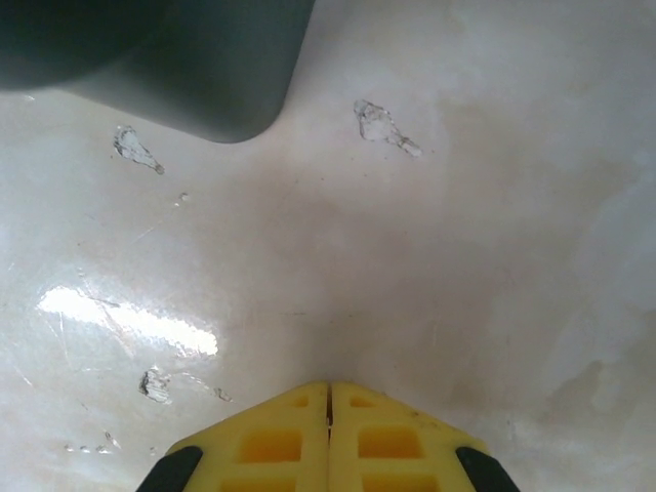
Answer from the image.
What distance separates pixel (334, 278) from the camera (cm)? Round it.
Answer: 9 centimeters.
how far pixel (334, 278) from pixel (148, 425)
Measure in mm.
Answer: 57 millimeters.
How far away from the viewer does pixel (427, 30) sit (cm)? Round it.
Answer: 8 centimeters.
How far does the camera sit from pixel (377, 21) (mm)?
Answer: 81 millimeters.
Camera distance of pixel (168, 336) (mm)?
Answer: 91 millimeters.
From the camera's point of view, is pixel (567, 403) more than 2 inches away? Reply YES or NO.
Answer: YES.
